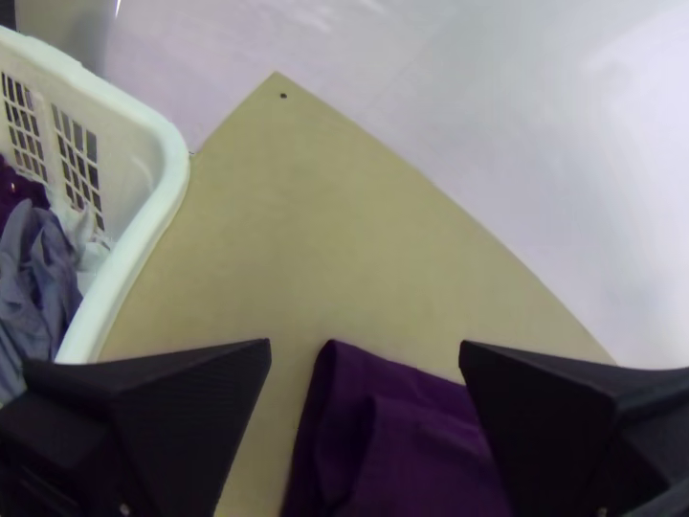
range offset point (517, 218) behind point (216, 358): 42cm
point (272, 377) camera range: 19cm
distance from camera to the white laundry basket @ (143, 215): 17cm
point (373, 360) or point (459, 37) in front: point (373, 360)
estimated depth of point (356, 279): 25cm
